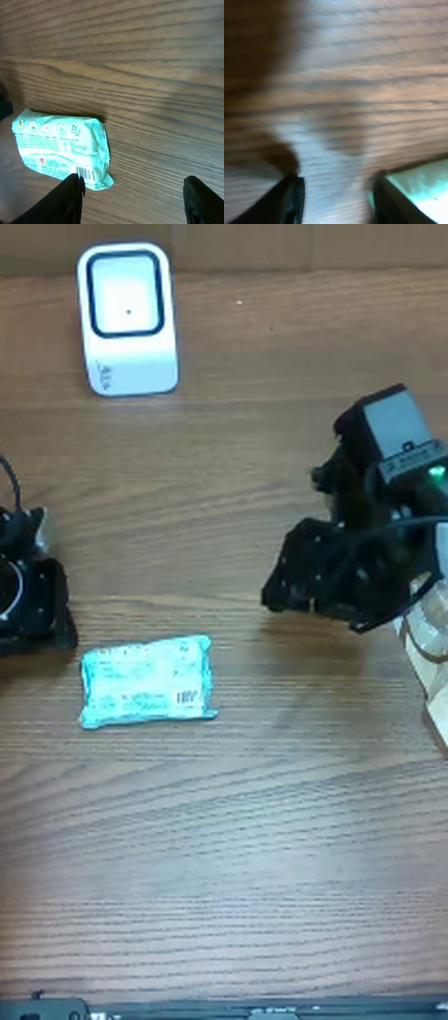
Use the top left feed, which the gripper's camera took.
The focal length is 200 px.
the teal packet near (62, 149) left-right offset from the jaws: left 8.0 centimetres
the teal packet near (62, 149) forward separation from the gripper tips along the gripper's pointing direction: 10.4 centimetres
